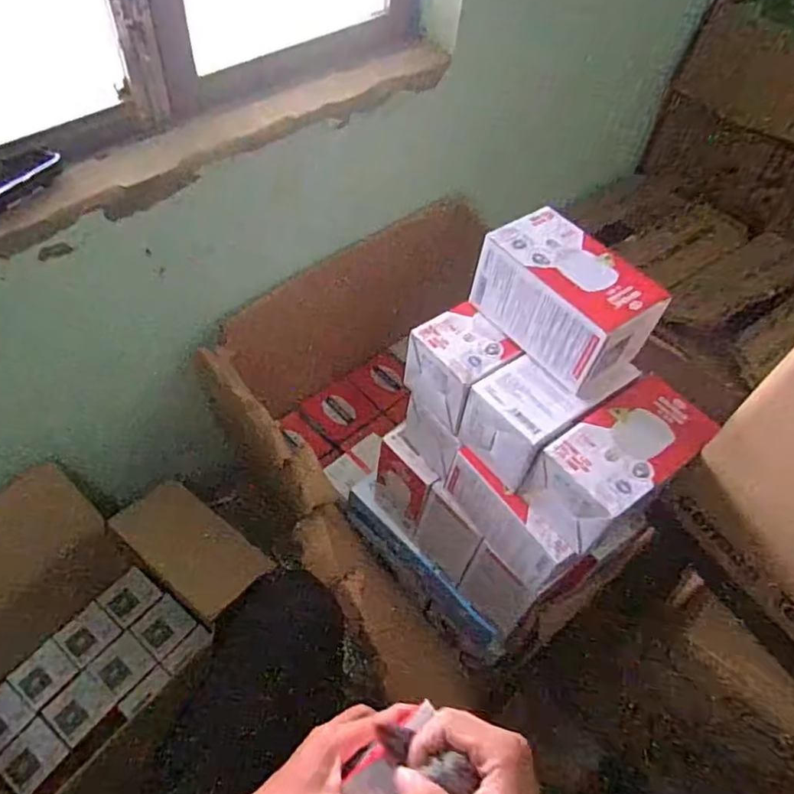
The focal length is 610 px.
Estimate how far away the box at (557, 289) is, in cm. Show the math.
Endpoints: (483, 241), (637, 355)
Physical span ≈ 17.9 cm
Span in the image = √((637 − 483)² + (355 − 241)²) = 192 px
Distance = focal length × physical span ÷ span in the image = 610 × 17.9 ÷ 192 = 56.9 cm
